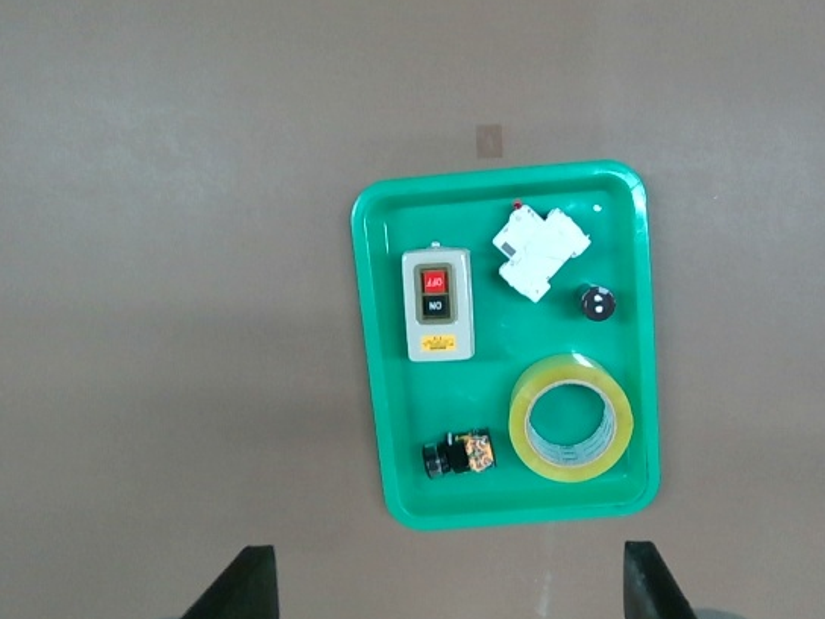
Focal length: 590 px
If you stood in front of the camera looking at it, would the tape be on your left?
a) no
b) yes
b)
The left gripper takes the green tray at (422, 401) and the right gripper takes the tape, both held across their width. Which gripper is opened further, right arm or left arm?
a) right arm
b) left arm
b)
